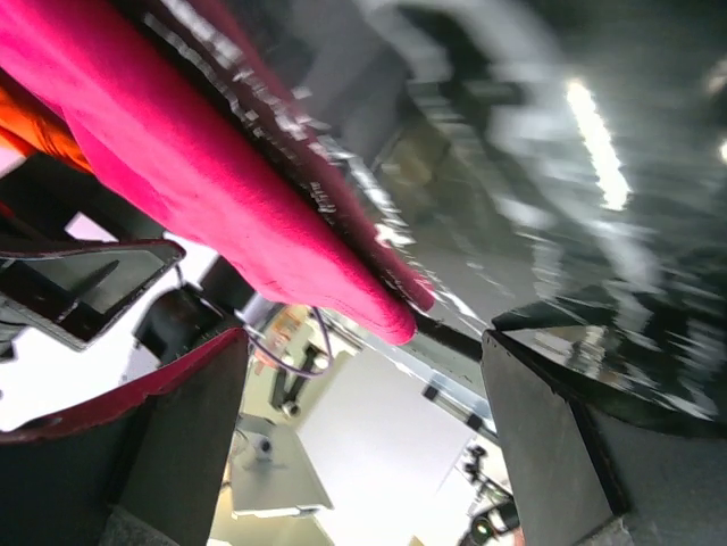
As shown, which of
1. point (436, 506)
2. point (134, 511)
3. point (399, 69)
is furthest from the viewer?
point (436, 506)

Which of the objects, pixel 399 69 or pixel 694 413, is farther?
pixel 694 413

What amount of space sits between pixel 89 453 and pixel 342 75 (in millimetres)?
66

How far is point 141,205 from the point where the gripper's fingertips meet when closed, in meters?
0.167

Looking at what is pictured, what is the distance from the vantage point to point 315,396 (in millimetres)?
2588

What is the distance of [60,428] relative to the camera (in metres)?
0.067

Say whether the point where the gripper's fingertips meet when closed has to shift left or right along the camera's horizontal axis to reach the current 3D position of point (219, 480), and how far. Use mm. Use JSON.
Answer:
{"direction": "left", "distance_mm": 38}

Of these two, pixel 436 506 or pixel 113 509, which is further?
pixel 436 506

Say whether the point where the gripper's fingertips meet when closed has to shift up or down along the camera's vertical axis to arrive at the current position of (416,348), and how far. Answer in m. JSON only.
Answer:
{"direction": "down", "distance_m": 0.032}

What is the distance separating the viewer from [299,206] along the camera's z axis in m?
0.144

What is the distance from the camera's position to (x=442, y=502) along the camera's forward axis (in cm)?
225.6

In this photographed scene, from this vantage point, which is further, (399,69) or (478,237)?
(478,237)

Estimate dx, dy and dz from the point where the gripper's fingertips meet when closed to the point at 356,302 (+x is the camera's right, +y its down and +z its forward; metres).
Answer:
(-0.004, -0.009, 0.049)

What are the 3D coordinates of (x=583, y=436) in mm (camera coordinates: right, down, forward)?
(38, 28, 79)

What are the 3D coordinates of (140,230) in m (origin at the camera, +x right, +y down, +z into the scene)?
(-0.177, -0.037, 0.343)

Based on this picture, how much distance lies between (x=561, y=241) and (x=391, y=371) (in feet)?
8.148

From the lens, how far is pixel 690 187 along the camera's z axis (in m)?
0.044

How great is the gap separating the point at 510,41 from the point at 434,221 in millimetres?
54

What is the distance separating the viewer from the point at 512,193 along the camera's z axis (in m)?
0.065

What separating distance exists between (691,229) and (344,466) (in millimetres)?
2587

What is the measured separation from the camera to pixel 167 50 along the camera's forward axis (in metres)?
0.099

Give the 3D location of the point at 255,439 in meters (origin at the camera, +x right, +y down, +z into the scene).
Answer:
(-0.266, 0.380, 1.042)

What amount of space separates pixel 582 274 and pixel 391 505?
244.6cm

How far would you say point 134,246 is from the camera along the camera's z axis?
25.9cm

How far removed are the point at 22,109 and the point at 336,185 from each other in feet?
1.606

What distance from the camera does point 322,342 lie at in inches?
61.58

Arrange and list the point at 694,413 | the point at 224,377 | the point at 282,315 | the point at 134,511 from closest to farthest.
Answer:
the point at 134,511
the point at 694,413
the point at 224,377
the point at 282,315
